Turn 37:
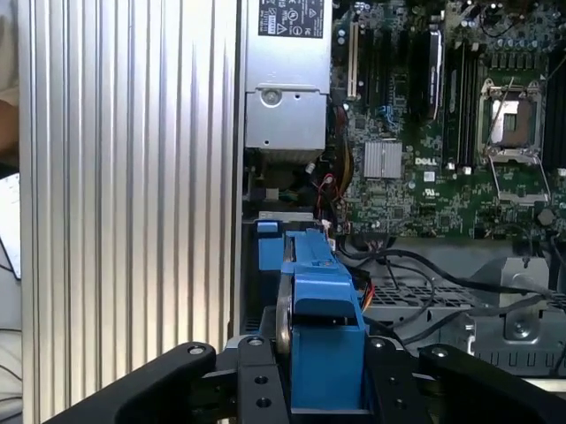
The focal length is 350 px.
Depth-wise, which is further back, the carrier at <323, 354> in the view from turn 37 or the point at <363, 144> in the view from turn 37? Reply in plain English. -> The point at <363, 144> in the view from turn 37 is further away.
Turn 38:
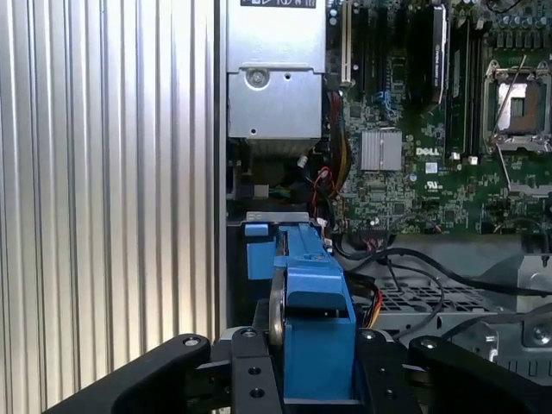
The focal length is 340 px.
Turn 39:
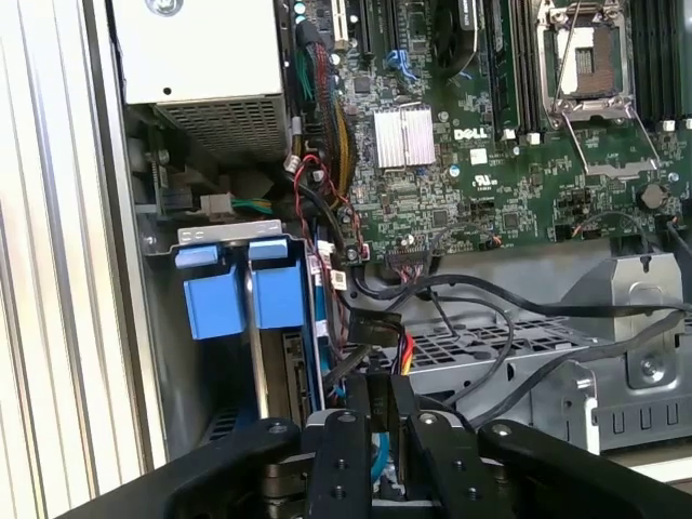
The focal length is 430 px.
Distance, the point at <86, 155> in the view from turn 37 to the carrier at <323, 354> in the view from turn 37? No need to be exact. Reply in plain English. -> Looks like 17 inches.
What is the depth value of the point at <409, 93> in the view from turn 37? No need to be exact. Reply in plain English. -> About 16 inches.
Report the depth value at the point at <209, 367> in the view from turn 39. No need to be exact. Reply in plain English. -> 11 inches.
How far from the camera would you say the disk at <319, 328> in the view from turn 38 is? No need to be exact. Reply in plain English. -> It's 4 inches away.
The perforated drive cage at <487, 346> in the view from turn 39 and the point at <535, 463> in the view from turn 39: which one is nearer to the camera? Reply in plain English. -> Should be the point at <535, 463> in the view from turn 39.
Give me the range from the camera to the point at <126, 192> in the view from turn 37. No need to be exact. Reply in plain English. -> Looks like 17 inches.
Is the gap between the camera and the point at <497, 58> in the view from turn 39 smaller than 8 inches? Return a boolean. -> False
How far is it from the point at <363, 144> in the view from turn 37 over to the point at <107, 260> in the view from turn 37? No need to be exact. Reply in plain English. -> ~14 inches
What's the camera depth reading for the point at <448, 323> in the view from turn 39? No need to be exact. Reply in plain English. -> Its depth is about 13 inches.
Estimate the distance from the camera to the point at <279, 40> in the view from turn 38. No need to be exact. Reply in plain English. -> Roughly 9 inches from the viewpoint.
